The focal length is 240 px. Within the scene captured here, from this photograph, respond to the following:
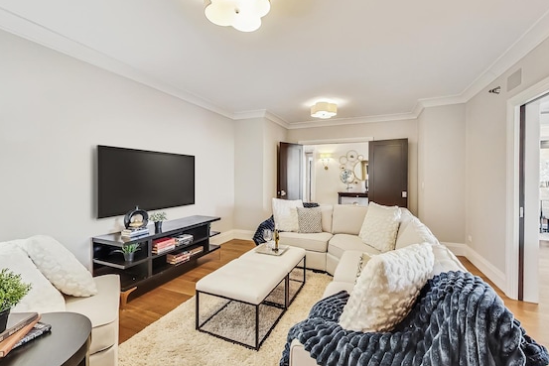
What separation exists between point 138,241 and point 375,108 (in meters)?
4.23

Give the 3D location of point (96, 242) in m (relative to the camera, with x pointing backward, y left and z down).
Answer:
(-2.59, 1.83, 0.61)

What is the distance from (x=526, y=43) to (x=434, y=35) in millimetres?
872

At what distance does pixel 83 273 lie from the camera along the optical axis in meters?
1.80

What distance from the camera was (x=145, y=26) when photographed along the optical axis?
80.5 inches

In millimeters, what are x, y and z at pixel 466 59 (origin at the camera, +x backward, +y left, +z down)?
(-2519, -2089, -1351)

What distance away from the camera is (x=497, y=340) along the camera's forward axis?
736mm

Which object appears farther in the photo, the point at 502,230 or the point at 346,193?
the point at 346,193

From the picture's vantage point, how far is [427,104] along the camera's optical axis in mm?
3869

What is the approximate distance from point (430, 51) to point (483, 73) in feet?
3.56

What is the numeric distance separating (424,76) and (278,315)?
10.7 ft

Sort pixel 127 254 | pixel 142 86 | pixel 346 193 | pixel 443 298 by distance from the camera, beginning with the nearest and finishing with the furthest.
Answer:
pixel 443 298 < pixel 127 254 < pixel 142 86 < pixel 346 193

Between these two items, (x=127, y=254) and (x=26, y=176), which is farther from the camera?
(x=127, y=254)

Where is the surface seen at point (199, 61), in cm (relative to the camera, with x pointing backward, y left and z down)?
(-266, 83, -135)

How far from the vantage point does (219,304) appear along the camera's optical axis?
8.01ft

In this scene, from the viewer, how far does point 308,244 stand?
329cm

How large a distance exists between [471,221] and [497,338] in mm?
3608

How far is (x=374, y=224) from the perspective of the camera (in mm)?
2945

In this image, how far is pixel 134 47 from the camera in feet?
7.84

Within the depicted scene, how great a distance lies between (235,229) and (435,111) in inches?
164

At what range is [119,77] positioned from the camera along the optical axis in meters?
2.82

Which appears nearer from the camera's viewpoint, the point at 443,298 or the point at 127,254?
the point at 443,298

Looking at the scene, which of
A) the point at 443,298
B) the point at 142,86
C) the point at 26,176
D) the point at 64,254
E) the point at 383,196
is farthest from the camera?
the point at 383,196
